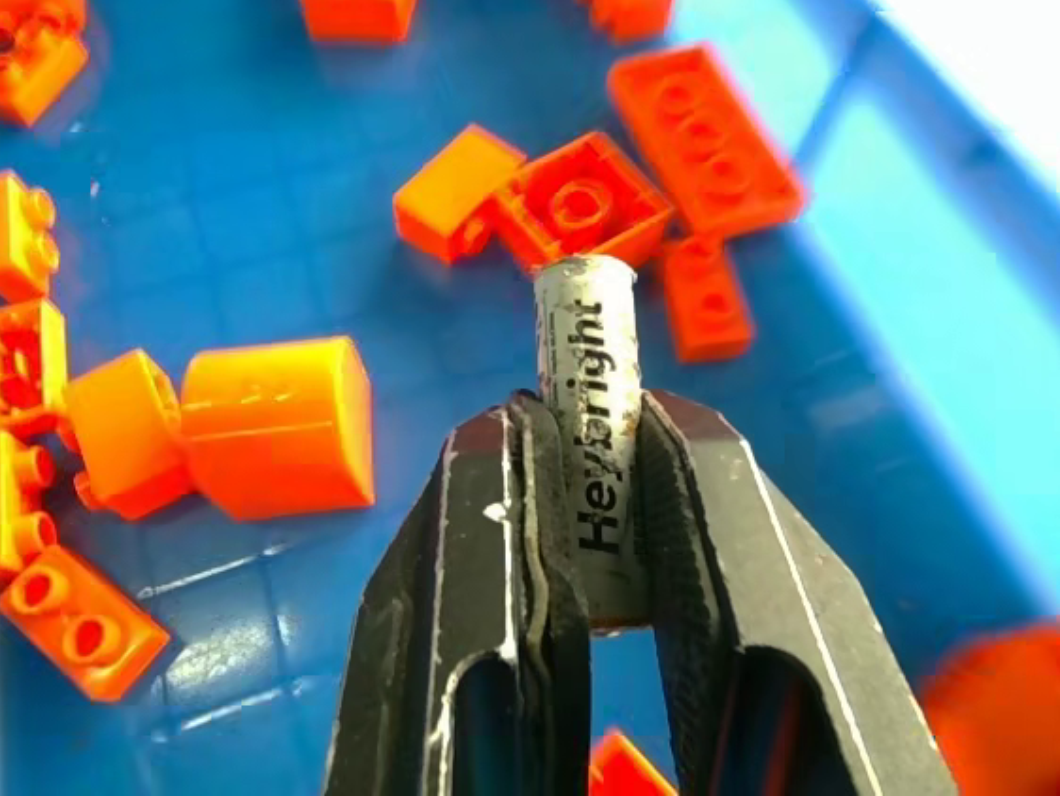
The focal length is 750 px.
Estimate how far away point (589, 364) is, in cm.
9.4
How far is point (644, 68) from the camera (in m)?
0.208
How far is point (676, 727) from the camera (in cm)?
7.0
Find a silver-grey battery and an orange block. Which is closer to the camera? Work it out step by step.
Silver-grey battery: at (591, 381), depth ≈ 9.3 cm
Orange block: at (276, 417), depth ≈ 13.9 cm
Depths: 9.3 < 13.9
Answer: silver-grey battery
